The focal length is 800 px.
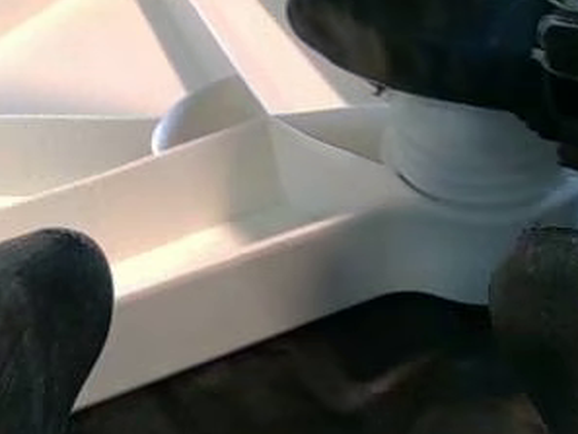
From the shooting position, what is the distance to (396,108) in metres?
0.197

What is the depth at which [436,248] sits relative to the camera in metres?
0.205

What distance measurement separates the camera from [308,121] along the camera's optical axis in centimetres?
21.6

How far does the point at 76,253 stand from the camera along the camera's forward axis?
0.296ft

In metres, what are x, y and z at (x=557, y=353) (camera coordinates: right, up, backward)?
(0.029, -0.015, -0.089)

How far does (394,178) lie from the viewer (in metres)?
0.200

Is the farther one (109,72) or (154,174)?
(109,72)

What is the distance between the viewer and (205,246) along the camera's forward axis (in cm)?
22.1

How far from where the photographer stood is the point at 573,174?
0.196 metres

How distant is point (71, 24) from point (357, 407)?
246 mm

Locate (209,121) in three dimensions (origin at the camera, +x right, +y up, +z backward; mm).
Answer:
(-24, 28, -236)

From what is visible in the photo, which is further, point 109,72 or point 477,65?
point 109,72

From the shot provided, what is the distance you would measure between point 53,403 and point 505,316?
56 mm

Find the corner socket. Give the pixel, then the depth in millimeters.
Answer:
[481, 158], 189 millimeters

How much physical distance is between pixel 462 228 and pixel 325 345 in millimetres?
46

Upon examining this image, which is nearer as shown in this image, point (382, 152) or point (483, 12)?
point (483, 12)

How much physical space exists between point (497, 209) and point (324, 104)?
93 mm

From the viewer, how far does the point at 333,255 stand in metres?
0.204
